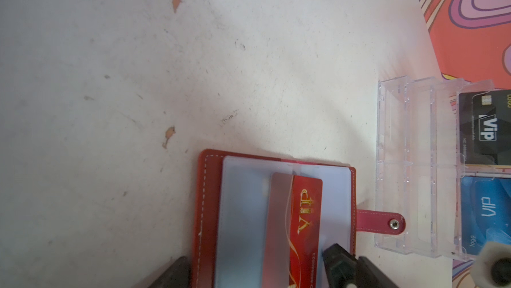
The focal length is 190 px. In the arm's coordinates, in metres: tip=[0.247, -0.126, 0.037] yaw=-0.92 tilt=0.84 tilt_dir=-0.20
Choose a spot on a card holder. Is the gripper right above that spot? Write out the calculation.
Card holder: pixel (208, 199)
Spot straight below the gripper: (246, 256)
Gap right in the picture ≈ -0.022 m
Gap up in the picture ≈ 0.033 m
Picture right, in the arm's axes = (cos(yaw), sin(yaw)) = (cos(-0.92), sin(-0.92)) = (0.606, -0.796)
Picture up, in the arm's axes = (-sin(yaw), cos(yaw)) = (0.796, 0.606)
Move = gap right * picture right + gap up * picture up = -0.022 * (0.606, -0.796) + 0.033 * (0.796, 0.606) = (0.013, 0.038) m
Goal = tip + move = (0.247, -0.126) + (0.013, 0.038) = (0.260, -0.088) m
Distance to move = sqrt(0.013^2 + 0.038^2) = 0.040 m
Lined up (within 0.02 m)? 0.040 >= 0.02, so no
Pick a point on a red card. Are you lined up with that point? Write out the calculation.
Red card: pixel (304, 217)
Spot straight below the gripper: (246, 256)
Gap right in the picture ≈ 0.049 m
Gap up in the picture ≈ 0.014 m
Picture right, in the arm's axes = (cos(yaw), sin(yaw)) = (cos(-0.92), sin(-0.92)) = (0.606, -0.796)
Picture up, in the arm's axes = (-sin(yaw), cos(yaw)) = (0.796, 0.606)
Move = gap right * picture right + gap up * picture up = 0.049 * (0.606, -0.796) + 0.014 * (0.796, 0.606) = (0.041, -0.031) m
Goal = tip + move = (0.247, -0.126) + (0.041, -0.031) = (0.288, -0.157) m
Distance to move = sqrt(0.041^2 + (-0.031)^2) = 0.051 m
Lined up (within 0.02 m)? 0.051 >= 0.02, so no
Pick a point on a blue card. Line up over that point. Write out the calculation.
Blue card: pixel (491, 210)
Spot straight below the gripper: (246, 256)
Gap right in the picture ≈ 0.273 m
Gap up in the picture ≈ 0.002 m
Picture right, in the arm's axes = (cos(yaw), sin(yaw)) = (cos(-0.92), sin(-0.92)) = (0.606, -0.796)
Picture up, in the arm's axes = (-sin(yaw), cos(yaw)) = (0.796, 0.606)
Move = gap right * picture right + gap up * picture up = 0.273 * (0.606, -0.796) + 0.002 * (0.796, 0.606) = (0.167, -0.216) m
Goal = tip + move = (0.247, -0.126) + (0.167, -0.216) = (0.414, -0.342) m
Distance to move = sqrt(0.167^2 + (-0.216)^2) = 0.273 m
Lined up before the move (within 0.02 m)? 0.273 >= 0.02, so no
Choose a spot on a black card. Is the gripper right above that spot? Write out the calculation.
Black card: pixel (488, 128)
Spot straight below the gripper: (246, 256)
Gap right in the picture ≈ 0.282 m
Gap up in the picture ≈ 0.092 m
Picture right, in the arm's axes = (cos(yaw), sin(yaw)) = (cos(-0.92), sin(-0.92)) = (0.606, -0.796)
Picture up, in the arm's axes = (-sin(yaw), cos(yaw)) = (0.796, 0.606)
Move = gap right * picture right + gap up * picture up = 0.282 * (0.606, -0.796) + 0.092 * (0.796, 0.606) = (0.244, -0.169) m
Goal = tip + move = (0.247, -0.126) + (0.244, -0.169) = (0.491, -0.295) m
Distance to move = sqrt(0.244^2 + (-0.169)^2) = 0.297 m
Lined up (within 0.02 m)? 0.297 >= 0.02, so no
